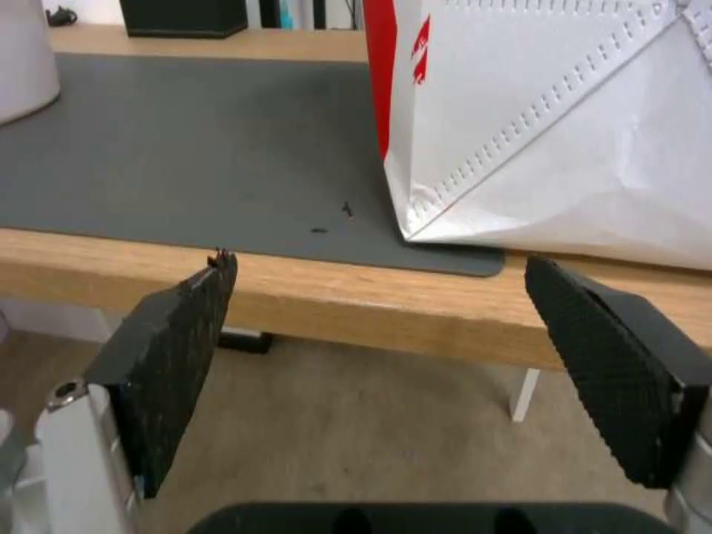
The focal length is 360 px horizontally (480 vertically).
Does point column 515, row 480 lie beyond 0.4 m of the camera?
Yes

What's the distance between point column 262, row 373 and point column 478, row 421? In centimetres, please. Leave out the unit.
68.2

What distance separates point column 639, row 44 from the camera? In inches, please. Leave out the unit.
6.4

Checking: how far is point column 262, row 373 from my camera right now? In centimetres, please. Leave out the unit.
116.9

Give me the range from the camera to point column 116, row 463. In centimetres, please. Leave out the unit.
6.7

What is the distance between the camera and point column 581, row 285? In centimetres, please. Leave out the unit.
10.4

